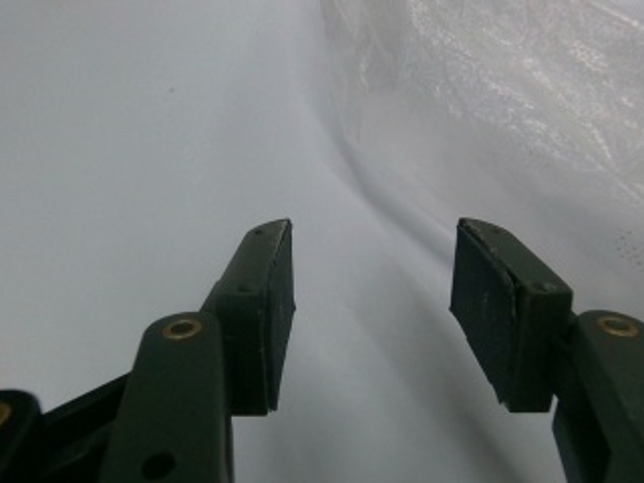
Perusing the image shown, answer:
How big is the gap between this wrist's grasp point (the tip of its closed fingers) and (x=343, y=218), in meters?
0.048

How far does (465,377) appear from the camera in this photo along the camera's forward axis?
12.0 cm

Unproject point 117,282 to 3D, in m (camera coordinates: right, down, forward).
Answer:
(-0.076, 0.015, 0.167)

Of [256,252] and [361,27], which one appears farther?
[361,27]

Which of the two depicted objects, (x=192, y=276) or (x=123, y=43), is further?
(x=123, y=43)

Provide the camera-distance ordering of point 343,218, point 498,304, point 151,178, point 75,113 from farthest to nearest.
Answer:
point 75,113 → point 151,178 → point 343,218 → point 498,304

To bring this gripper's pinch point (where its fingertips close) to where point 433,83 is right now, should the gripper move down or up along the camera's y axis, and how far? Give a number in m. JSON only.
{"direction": "up", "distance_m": 0.073}

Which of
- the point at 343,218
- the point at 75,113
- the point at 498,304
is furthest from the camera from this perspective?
the point at 75,113

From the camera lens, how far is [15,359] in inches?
6.36

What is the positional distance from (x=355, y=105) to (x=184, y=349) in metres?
0.139

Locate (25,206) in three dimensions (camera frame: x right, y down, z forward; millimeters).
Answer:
(-131, -16, 200)

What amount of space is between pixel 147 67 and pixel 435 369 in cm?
20.3

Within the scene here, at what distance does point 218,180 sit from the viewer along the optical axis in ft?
0.586

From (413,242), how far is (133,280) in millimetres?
103

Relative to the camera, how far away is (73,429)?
6.3 cm

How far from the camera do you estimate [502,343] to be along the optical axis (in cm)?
8.0

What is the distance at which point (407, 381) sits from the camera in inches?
4.86

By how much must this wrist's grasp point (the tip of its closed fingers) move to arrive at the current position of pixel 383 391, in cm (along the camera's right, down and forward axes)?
(0.2, 3.4, 1.3)

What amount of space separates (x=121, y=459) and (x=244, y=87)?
18.1 cm

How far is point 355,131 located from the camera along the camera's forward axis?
173 mm

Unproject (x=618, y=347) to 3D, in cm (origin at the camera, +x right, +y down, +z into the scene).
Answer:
(4.5, 1.6, 6.3)

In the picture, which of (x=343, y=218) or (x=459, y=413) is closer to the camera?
(x=459, y=413)

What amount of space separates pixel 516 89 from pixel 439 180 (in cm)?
5.0

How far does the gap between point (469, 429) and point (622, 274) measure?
0.064 metres

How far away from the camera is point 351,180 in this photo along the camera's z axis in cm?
16.2

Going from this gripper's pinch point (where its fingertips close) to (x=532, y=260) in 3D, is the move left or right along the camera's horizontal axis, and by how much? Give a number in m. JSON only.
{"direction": "right", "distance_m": 0.025}

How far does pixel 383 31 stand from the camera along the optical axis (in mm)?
194
